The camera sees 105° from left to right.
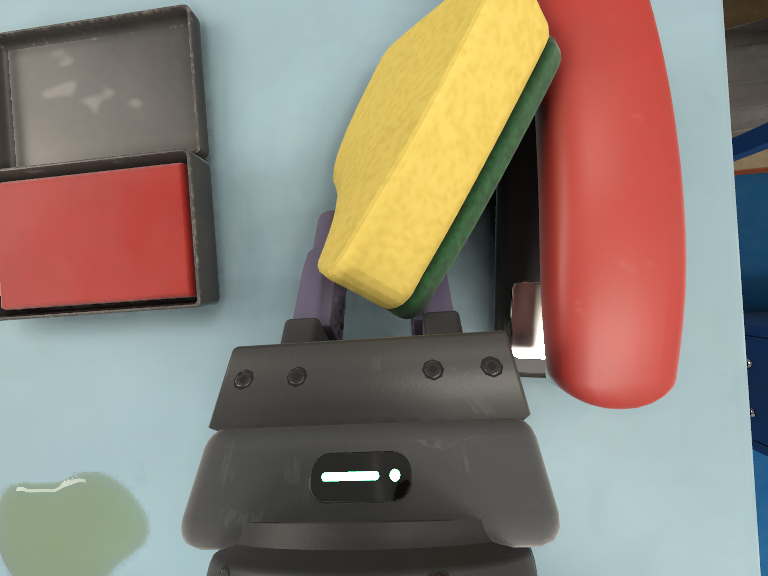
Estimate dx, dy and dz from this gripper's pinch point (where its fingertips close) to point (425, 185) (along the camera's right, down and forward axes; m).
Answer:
(0.014, 0.003, -0.054)

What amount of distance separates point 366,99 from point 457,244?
0.073m

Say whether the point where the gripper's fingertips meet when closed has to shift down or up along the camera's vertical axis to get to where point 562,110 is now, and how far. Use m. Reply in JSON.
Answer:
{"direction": "up", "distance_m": 0.023}

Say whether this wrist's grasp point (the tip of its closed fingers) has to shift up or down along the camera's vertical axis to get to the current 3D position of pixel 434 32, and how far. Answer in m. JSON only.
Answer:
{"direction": "up", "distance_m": 0.047}

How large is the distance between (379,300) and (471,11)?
7.6 cm

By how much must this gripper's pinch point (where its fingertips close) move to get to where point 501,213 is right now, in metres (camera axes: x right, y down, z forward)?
(0.056, -0.004, 0.003)

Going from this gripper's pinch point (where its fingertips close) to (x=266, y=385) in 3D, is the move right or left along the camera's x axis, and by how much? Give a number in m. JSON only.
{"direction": "left", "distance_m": 0.024}

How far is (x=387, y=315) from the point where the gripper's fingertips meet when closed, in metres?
0.045

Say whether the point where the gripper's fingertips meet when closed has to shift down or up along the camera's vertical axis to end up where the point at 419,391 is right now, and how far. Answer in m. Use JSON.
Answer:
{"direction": "down", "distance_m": 0.051}

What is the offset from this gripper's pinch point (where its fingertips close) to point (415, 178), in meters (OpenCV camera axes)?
(0.011, 0.002, -0.056)

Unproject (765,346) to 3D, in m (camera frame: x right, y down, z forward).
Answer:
(0.804, 0.123, 0.617)

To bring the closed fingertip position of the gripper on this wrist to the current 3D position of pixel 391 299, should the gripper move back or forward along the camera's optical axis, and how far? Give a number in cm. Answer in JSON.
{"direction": "back", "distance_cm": 4.9}

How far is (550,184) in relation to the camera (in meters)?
0.086

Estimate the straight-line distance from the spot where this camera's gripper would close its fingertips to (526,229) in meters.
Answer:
0.066

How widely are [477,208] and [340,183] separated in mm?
49

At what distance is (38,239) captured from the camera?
0.140 m

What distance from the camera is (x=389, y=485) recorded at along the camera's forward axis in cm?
5.3

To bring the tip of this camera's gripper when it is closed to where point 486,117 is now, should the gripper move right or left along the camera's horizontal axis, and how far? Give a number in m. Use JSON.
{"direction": "right", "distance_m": 0.031}

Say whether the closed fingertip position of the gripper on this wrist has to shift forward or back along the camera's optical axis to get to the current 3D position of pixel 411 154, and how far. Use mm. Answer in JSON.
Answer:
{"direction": "back", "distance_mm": 58}

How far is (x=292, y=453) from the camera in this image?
0.191 feet
